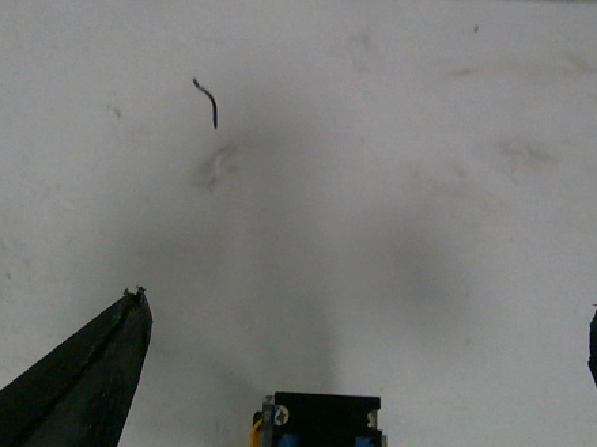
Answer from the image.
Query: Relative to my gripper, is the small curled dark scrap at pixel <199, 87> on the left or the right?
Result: left
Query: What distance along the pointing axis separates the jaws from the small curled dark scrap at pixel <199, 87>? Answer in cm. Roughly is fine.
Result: around 21 cm
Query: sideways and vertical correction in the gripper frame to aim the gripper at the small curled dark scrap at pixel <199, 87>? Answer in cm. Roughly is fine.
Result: left by 7 cm, down by 4 cm
